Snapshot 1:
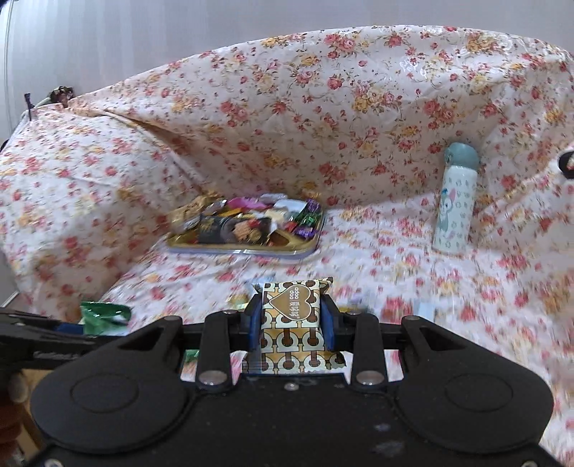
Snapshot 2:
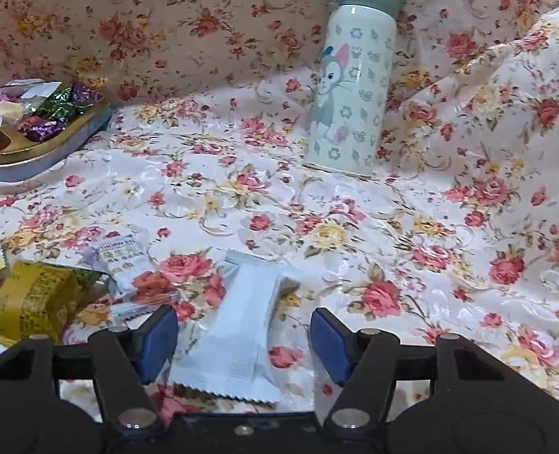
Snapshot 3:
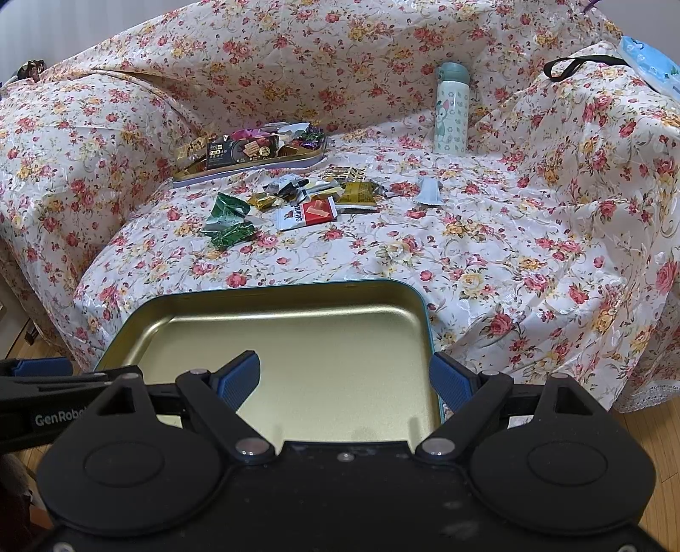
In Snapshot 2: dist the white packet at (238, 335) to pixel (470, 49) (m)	0.312
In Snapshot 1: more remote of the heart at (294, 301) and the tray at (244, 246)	tray
